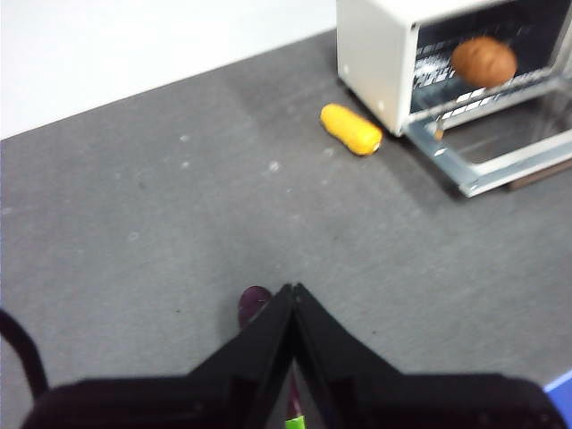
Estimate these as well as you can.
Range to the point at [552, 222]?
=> 0.502 m
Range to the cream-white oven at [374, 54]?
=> 0.577 m
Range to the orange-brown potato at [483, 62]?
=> 0.534 m
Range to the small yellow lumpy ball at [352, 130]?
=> 0.613 m
